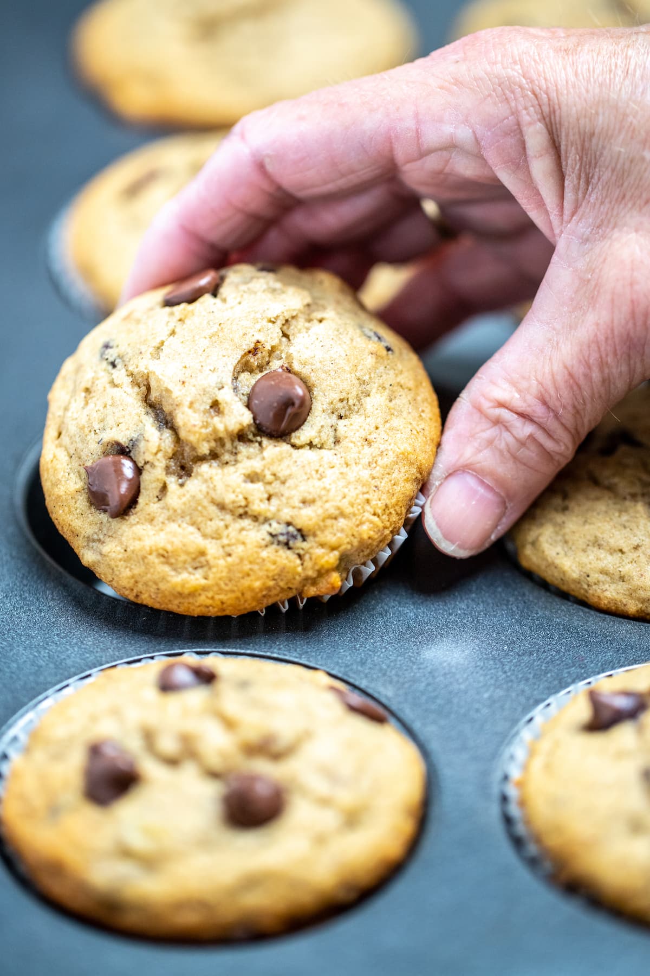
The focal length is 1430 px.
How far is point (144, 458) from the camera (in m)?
0.255
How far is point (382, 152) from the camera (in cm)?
27.5
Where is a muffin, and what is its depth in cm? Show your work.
Location: (237, 440)
Opposite edges: (47, 499), (430, 385)
Apparent size = √((430 - 47)² + (499 - 385)²) = 400 px
Physical size ≈ 7.2 cm
Distance from the camera = focal length × physical size / apparent size = 1430 × 7.2 / 400 = 25.7 cm
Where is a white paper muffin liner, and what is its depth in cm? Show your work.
Location: (352, 574)
Opposite edges: (95, 589), (404, 541)
Apparent size = √((404 - 95)² + (589 - 541)²) = 313 px
Physical size ≈ 5.9 cm
Distance from the camera = focal length × physical size / apparent size = 1430 × 5.9 / 313 = 27.0 cm
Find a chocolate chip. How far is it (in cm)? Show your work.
Location: (280, 402)
Opposite edges: (278, 436), (281, 366)
Apparent size = √((281 - 278)² + (436 - 366)²) = 70 px
Physical size ≈ 1.2 cm
Distance from the camera = focal length × physical size / apparent size = 1430 × 1.2 / 70 = 24.5 cm
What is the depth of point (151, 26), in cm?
43.3
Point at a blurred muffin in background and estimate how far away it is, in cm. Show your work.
Location: (127, 210)
Opposite edges: (74, 274), (187, 134)
Apparent size = √((187 - 74)² + (274 - 134)²) = 180 px
Physical size ≈ 4.7 cm
Distance from the camera = focal length × physical size / apparent size = 1430 × 4.7 / 180 = 37.3 cm
